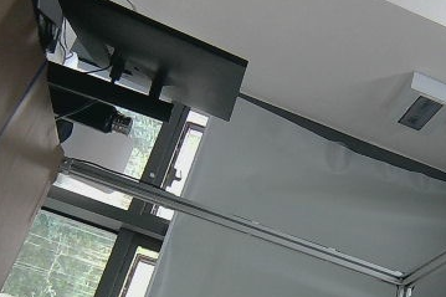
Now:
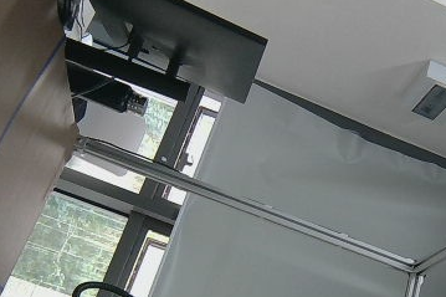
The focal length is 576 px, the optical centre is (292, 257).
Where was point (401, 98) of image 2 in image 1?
[387, 110]
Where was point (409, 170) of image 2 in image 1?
[397, 181]
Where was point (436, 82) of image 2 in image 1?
[421, 93]
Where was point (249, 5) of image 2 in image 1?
[233, 21]
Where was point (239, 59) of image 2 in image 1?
[220, 79]
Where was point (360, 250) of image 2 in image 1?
[348, 264]
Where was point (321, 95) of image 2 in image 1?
[307, 108]
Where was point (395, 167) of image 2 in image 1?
[383, 177]
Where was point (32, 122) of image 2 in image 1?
[16, 146]
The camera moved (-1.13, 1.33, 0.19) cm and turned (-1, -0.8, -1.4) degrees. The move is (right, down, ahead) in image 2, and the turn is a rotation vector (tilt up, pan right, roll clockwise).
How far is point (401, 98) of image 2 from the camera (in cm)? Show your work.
In image 1: (387, 110)
Lens distortion: small
With the camera's turn undone = (387, 110) rotated by (1, 0.8, 1.4) degrees = (399, 101)
Shift in y = 101 - 98 = 3 px, too small to triangulate
Depth ~ 298.2 cm
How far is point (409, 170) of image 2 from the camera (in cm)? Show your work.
In image 1: (397, 181)
Lens distortion: small
With the camera's turn undone = (397, 181) rotated by (1, 0.8, 1.4) degrees = (408, 173)
Shift in y = 173 - 170 = 3 px, too small to triangulate
Depth ~ 332.9 cm
